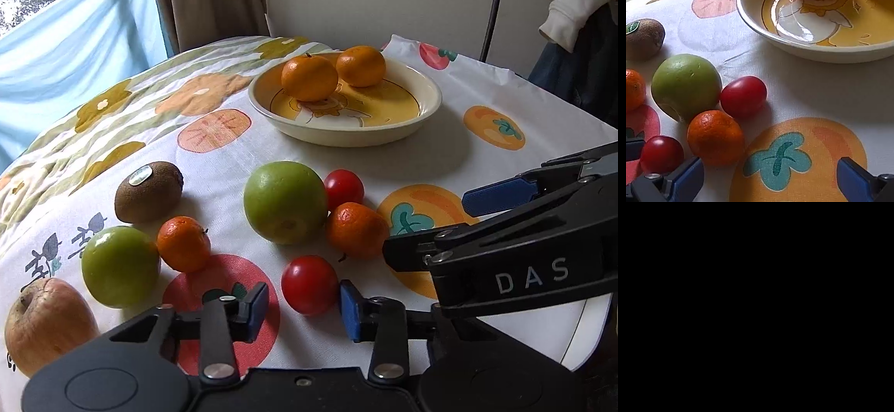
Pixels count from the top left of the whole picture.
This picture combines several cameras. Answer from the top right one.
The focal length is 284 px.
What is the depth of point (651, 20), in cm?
27.5
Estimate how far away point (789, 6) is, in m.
0.279
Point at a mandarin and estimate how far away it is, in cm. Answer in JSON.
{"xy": [716, 137], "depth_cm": 17.4}
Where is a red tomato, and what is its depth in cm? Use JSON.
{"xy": [662, 154], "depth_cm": 18.1}
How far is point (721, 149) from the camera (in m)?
0.175
